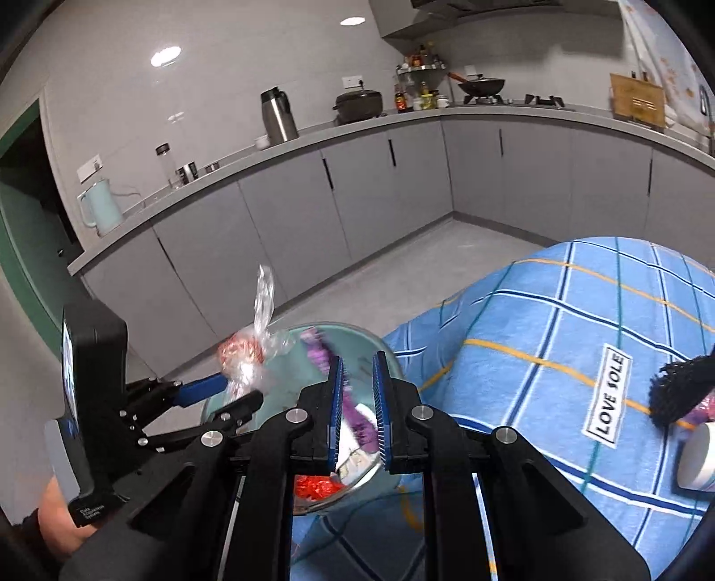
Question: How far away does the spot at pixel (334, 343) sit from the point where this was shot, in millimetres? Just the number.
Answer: 339

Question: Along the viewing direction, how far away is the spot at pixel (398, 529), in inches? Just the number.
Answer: 5.1

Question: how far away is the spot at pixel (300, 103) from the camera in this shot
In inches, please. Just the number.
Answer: 57.1

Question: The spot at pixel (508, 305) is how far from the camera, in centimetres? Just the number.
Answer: 25.3

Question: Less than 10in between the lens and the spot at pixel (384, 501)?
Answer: yep

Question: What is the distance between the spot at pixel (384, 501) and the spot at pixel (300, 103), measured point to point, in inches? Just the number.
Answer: 75.5

